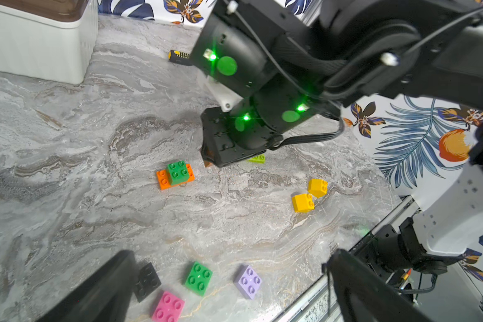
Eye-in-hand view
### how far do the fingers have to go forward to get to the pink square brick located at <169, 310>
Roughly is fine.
~4 in

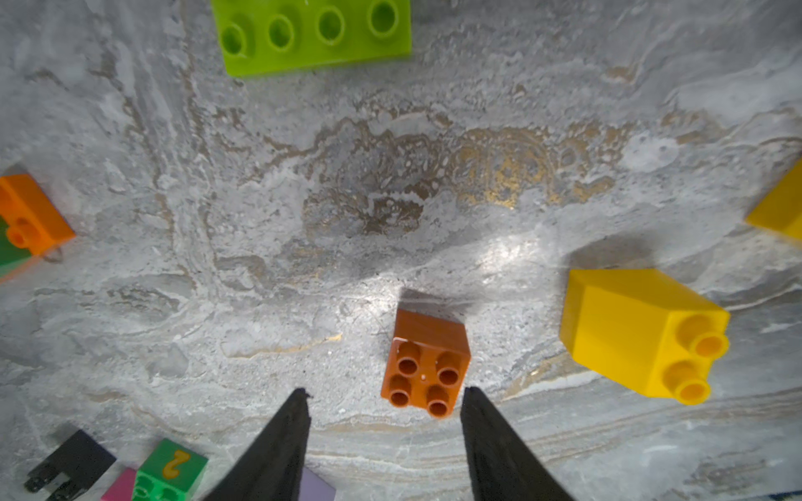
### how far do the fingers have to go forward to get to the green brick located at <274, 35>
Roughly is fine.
~2 in

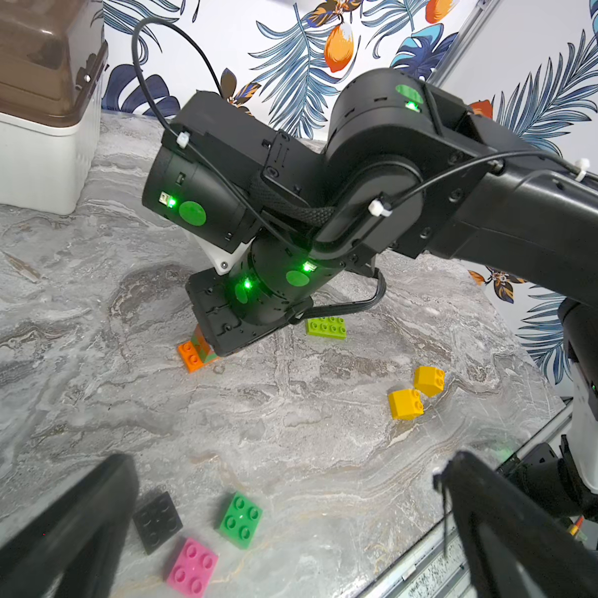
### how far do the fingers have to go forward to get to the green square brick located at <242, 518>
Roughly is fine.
~5 in

